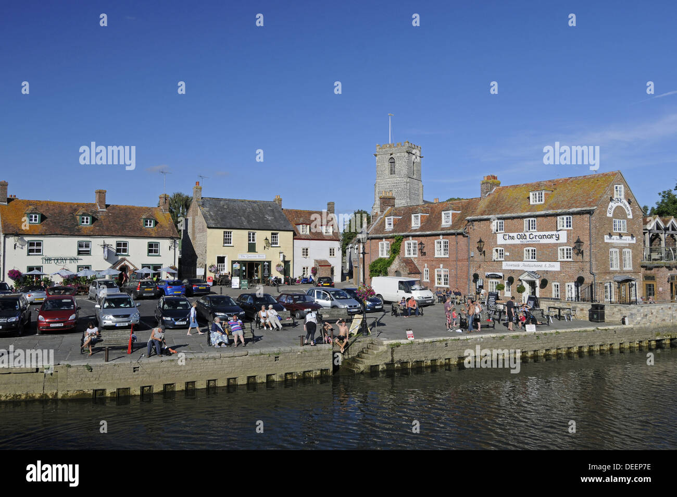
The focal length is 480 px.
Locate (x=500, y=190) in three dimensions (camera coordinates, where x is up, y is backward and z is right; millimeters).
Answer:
(5296, -43219, 14683)

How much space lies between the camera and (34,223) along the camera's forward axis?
143 ft

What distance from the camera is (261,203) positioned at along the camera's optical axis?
55938mm

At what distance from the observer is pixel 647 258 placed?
1507 inches

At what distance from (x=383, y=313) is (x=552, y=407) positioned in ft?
47.0

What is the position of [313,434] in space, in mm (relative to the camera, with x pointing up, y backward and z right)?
(-5664, -14500, -769)

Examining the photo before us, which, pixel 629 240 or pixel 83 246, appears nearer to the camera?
pixel 629 240

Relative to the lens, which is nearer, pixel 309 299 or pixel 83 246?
pixel 309 299

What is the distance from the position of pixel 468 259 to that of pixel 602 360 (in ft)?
55.4

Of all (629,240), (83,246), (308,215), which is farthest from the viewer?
(308,215)

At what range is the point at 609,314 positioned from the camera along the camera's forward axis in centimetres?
2978

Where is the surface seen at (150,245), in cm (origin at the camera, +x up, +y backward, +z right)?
(26, -4719, -1866)

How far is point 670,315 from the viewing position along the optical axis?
3166 cm

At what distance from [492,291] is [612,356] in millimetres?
13116

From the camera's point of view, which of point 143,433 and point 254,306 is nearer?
point 143,433

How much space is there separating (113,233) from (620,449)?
4431 centimetres

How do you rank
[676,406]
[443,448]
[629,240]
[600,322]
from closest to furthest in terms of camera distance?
[443,448], [676,406], [600,322], [629,240]

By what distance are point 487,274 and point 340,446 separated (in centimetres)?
2926

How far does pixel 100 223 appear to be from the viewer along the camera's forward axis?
152 ft

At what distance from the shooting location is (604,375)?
22.4 m

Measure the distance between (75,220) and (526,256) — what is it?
1616 inches

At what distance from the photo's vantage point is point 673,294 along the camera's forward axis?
127ft

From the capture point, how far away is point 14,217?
4328cm
